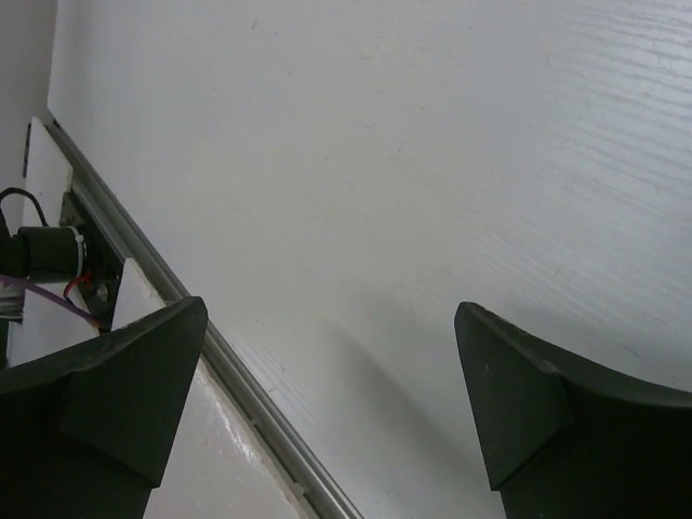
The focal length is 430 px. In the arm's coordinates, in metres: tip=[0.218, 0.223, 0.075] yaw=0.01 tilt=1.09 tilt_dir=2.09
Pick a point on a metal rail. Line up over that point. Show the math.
Metal rail: pixel (318, 492)
Where the gripper would land: (422, 303)
Offset right in the image ≈ -0.075 m
Offset up in the image ≈ -0.118 m
Image right, in the arm's axes = (cos(yaw), sin(yaw)) = (cos(0.01), sin(0.01)) = (1.000, 0.010)
Image up, in the arm's axes = (-sin(yaw), cos(yaw)) = (-0.010, 1.000)
Move = offset right × image right + offset up × image up = -0.075 × (1.000, 0.010) + (-0.118) × (-0.010, 1.000) = (-0.074, -0.119) m
New position = tip + move = (0.218, 0.223) + (-0.074, -0.119) = (0.144, 0.104) m
Length of the move = √((-0.074)² + (-0.119)²) = 0.140 m
Lined up before the move (within 0.02 m)? 0.140 ≥ 0.02, so no
